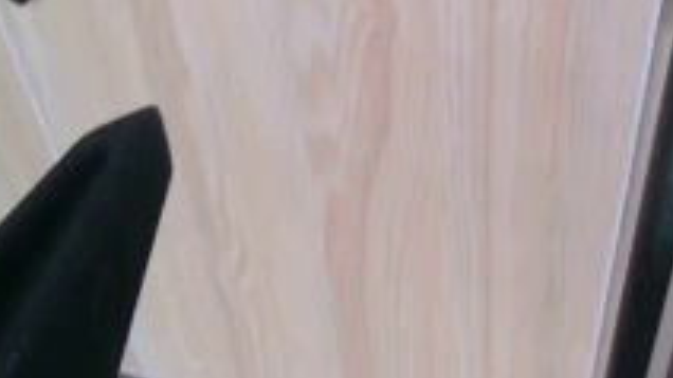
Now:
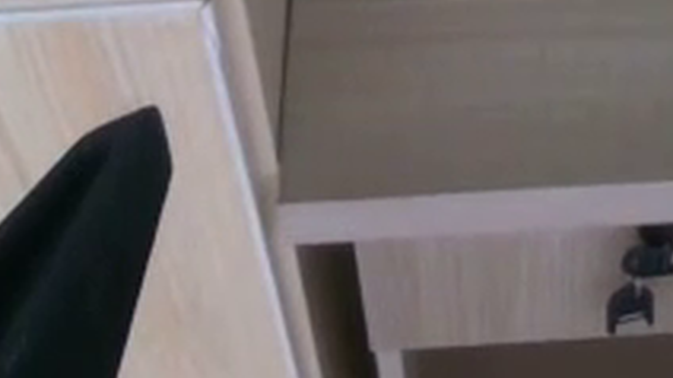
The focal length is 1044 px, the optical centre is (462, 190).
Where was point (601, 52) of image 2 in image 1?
out of view
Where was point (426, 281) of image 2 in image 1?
out of view
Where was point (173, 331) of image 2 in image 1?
[549, 94]
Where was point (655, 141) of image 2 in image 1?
out of view
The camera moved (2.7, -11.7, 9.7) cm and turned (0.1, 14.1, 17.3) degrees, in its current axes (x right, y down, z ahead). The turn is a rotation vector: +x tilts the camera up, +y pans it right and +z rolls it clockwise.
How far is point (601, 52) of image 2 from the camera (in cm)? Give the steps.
In image 1: out of view, so can't triangulate
Depth ≈ 51.9 cm
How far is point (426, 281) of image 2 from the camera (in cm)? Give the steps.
In image 1: out of view, so can't triangulate
Depth ≈ 52.7 cm
